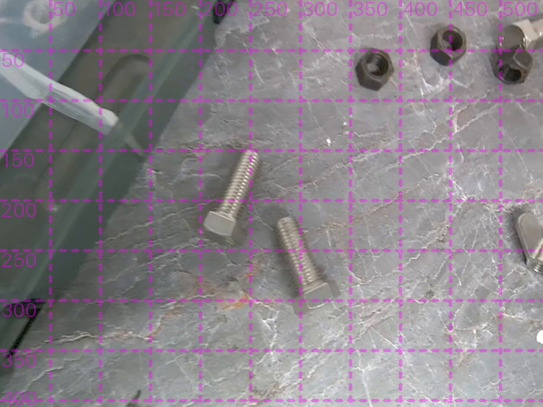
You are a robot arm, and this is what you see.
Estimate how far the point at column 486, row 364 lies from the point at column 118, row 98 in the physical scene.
262 millimeters

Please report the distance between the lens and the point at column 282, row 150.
233 millimeters

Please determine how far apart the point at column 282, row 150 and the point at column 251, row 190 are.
29 millimeters

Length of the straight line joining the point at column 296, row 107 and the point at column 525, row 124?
160 millimeters

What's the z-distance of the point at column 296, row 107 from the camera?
239 millimeters

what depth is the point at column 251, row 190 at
228 millimeters

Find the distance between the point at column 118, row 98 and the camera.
232 millimeters

